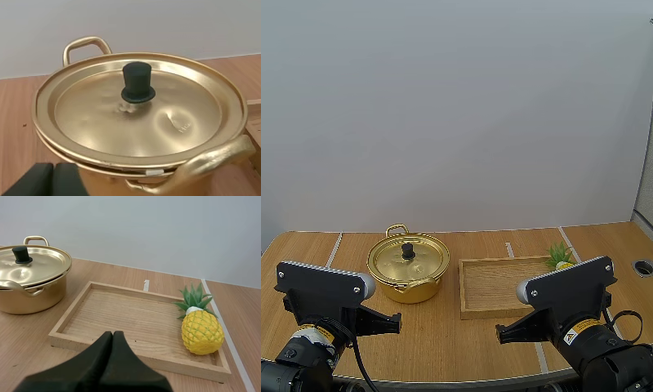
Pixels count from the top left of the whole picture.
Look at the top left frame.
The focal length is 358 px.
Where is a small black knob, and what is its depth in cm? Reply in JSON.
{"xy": [137, 82], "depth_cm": 27.3}
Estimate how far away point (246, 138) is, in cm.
20.9
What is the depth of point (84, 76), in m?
0.340
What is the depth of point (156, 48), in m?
0.493
